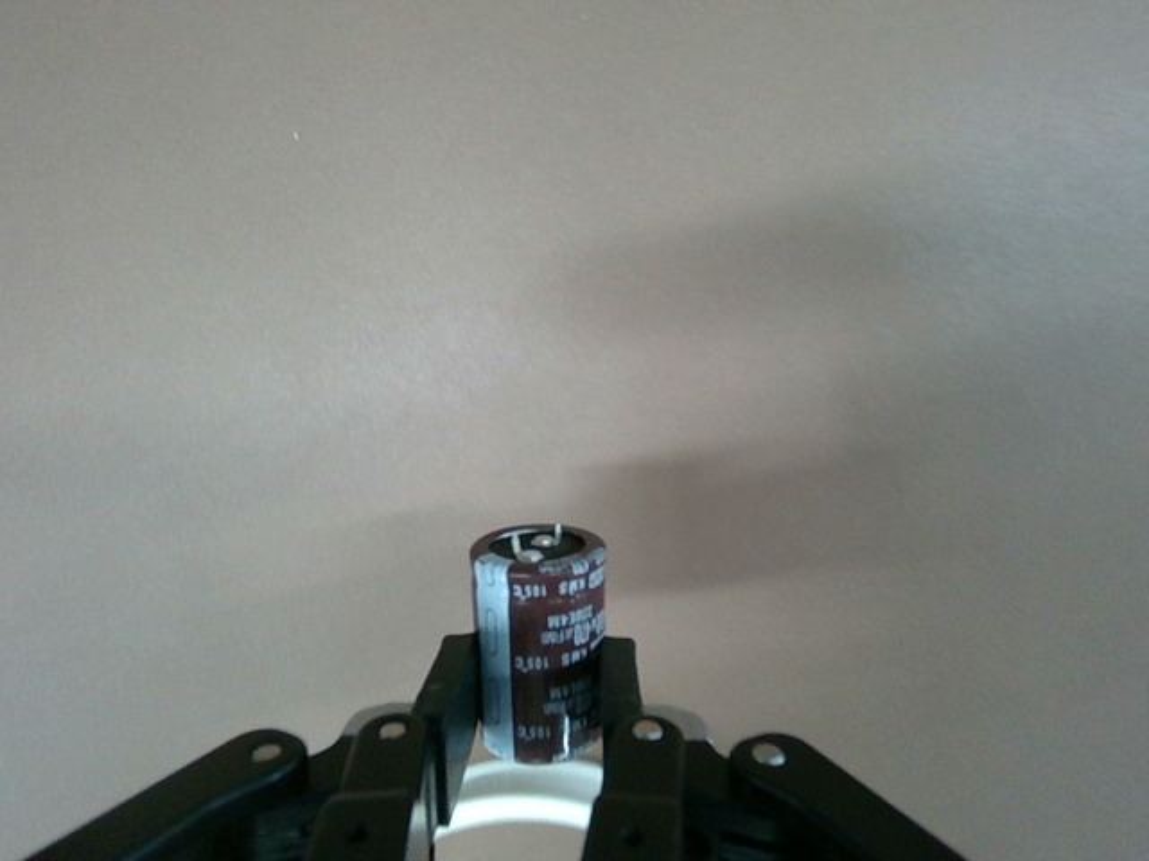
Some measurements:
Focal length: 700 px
Input: From this photo, how wide is the dark brown cylindrical electrolytic capacitor at (541, 639)?
Options: 0.048 m | 0.007 m | 0.026 m | 0.014 m
Output: 0.026 m
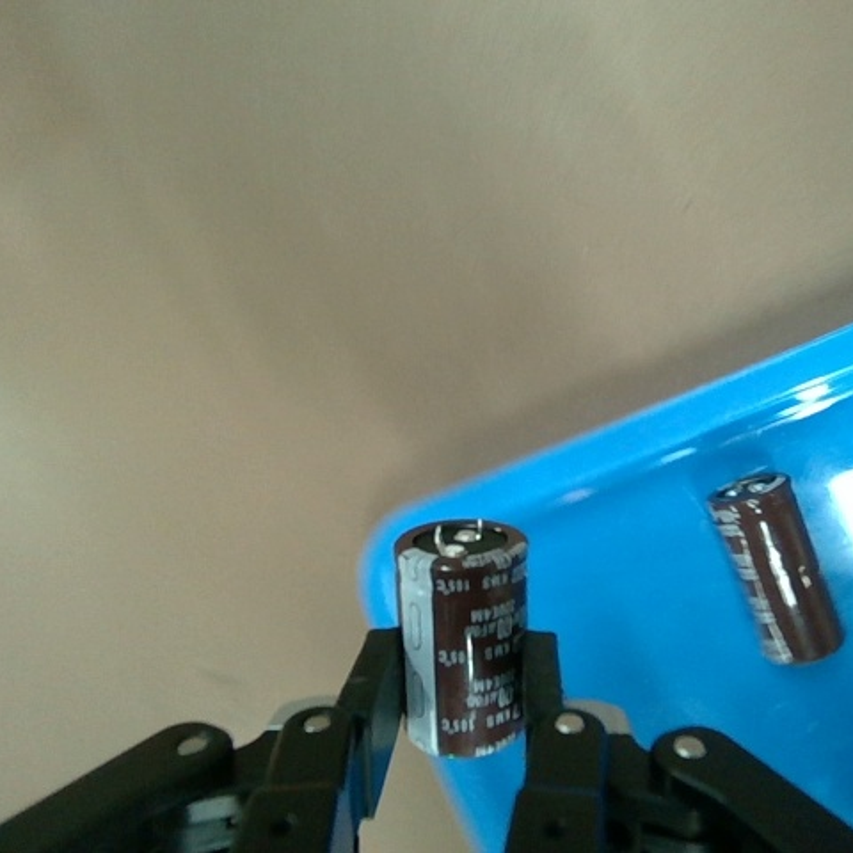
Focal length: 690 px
Input: From this photo, how wide is the brown electrolytic capacitor at (464, 613)?
Options: 0.025 m | 0.006 m | 0.012 m | 0.052 m
Output: 0.025 m
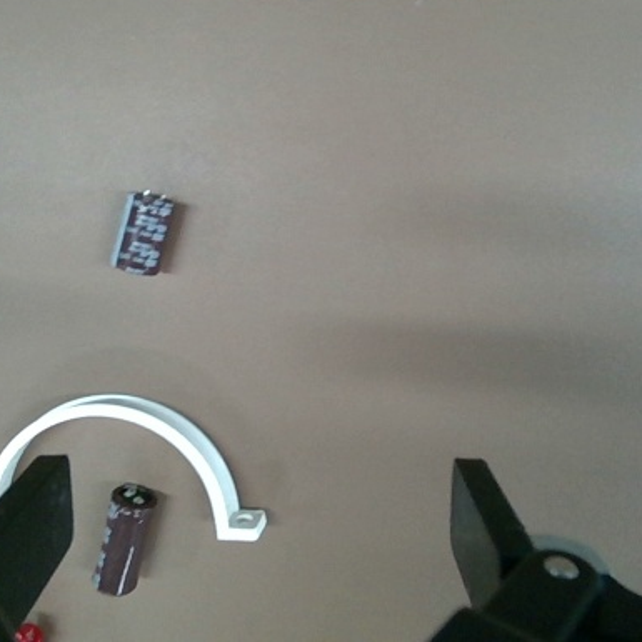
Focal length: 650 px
Input: From this photo, how wide is the small dark block component at (145, 230)?
Options: 0.051 m | 0.028 m
Output: 0.028 m
